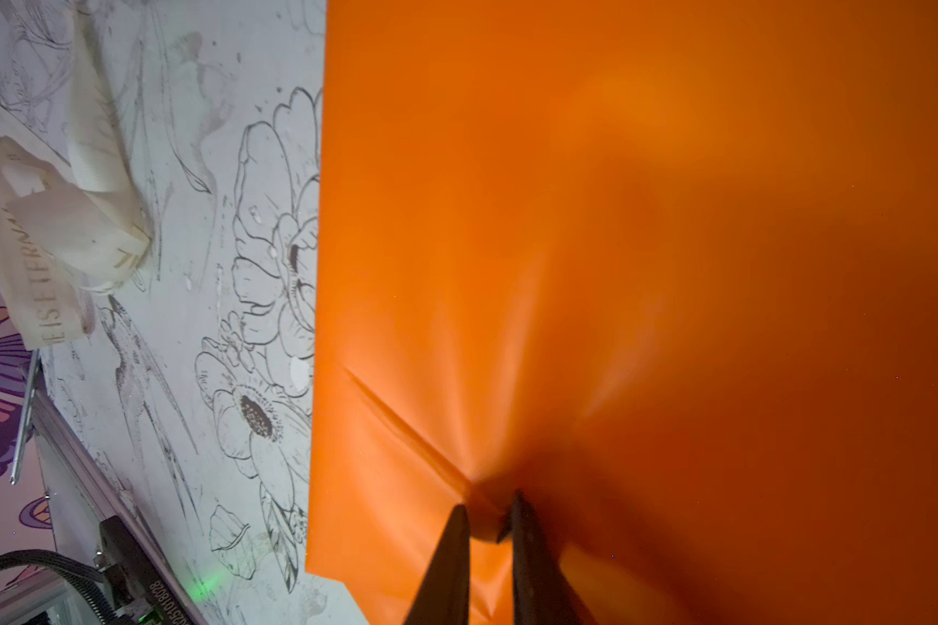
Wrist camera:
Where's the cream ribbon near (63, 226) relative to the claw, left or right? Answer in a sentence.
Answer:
To reach the cream ribbon near (63, 226), the hand has to go left.
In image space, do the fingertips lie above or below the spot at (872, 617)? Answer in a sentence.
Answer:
The fingertips appear above the spot at (872, 617) in the frame.
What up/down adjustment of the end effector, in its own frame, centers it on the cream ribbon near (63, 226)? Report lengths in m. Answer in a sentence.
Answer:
For the arm to point straight at the cream ribbon near (63, 226), its up/down shift in the end effector's frame is 0.049 m up.
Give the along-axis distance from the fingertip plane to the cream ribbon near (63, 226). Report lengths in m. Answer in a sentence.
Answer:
The fingertips would draw even with the cream ribbon near (63, 226) after a forward move of 0.098 m.
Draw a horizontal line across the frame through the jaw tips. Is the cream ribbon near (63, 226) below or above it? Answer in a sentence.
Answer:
In the frame, the cream ribbon near (63, 226) is above the jaw tips.
